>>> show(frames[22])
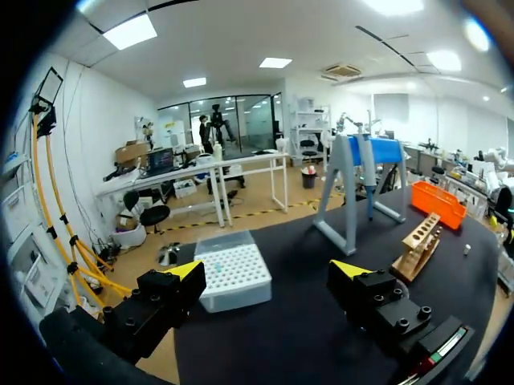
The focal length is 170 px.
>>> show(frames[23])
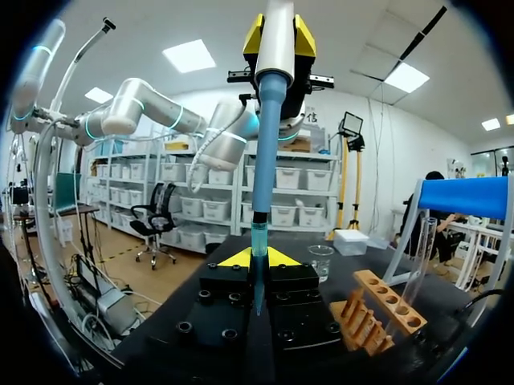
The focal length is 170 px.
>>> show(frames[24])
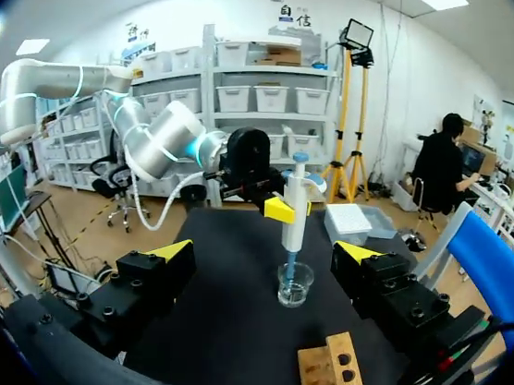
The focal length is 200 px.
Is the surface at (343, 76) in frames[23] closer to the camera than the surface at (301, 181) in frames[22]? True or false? true
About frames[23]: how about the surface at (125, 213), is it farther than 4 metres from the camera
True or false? false
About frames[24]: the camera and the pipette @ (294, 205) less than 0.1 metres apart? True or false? false
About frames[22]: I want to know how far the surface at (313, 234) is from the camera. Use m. 0.46 metres
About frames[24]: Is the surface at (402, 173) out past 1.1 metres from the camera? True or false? true
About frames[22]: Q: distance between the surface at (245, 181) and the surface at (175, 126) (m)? 3.54 metres
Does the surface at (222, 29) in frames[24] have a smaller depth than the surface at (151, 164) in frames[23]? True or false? true
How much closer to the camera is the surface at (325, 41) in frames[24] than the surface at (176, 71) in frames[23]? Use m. 0.34 metres
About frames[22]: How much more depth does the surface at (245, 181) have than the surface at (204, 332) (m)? 3.24 metres
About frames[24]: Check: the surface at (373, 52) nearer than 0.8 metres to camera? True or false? false
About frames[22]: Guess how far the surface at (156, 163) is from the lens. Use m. 1.65 metres
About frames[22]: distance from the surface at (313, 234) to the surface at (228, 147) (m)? 5.64 metres
